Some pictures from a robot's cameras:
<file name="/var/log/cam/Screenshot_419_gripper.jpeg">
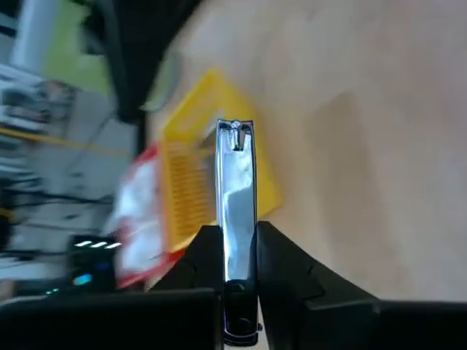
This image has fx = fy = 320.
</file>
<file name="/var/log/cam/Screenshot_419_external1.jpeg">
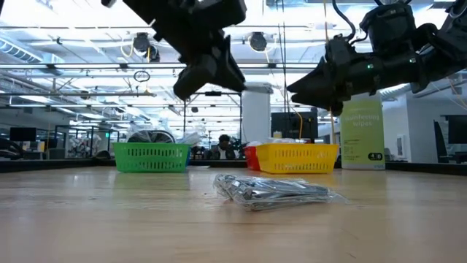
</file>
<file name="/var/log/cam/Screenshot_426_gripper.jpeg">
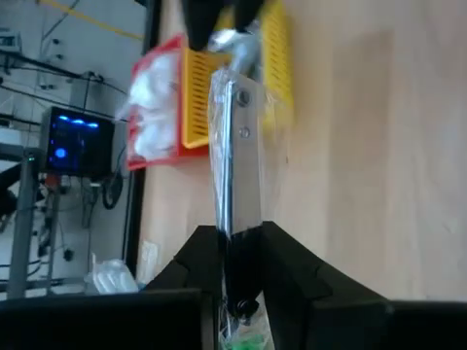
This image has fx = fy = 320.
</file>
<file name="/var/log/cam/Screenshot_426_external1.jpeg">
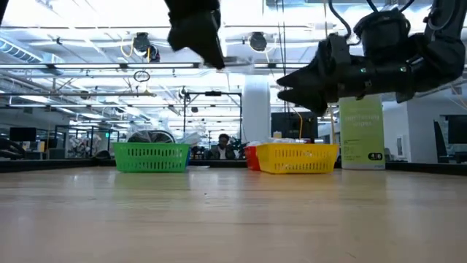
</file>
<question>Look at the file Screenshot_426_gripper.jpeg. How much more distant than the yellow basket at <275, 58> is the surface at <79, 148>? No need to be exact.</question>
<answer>80 in</answer>
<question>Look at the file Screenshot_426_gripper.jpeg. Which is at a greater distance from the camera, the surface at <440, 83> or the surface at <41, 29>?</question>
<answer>The surface at <41, 29></answer>
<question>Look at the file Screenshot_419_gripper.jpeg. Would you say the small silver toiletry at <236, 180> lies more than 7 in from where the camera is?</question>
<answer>No</answer>
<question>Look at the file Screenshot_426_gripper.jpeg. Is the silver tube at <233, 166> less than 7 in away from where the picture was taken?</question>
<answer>Yes</answer>
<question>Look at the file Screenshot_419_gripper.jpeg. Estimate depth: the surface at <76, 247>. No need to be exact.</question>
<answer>89 in</answer>
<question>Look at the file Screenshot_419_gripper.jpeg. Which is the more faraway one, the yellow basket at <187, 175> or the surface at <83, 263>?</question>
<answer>The surface at <83, 263></answer>
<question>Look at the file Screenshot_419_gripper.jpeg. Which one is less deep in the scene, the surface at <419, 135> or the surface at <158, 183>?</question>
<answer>The surface at <419, 135></answer>
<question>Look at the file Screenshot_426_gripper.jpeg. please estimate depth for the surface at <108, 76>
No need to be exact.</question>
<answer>106 in</answer>
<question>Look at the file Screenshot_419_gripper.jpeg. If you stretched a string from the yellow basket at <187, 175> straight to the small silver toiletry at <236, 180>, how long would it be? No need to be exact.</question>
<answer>10 in</answer>
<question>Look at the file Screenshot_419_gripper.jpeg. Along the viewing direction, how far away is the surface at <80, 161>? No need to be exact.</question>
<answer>161 in</answer>
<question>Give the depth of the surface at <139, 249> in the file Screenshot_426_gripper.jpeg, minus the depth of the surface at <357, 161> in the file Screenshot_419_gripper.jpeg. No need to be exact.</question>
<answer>8 in</answer>
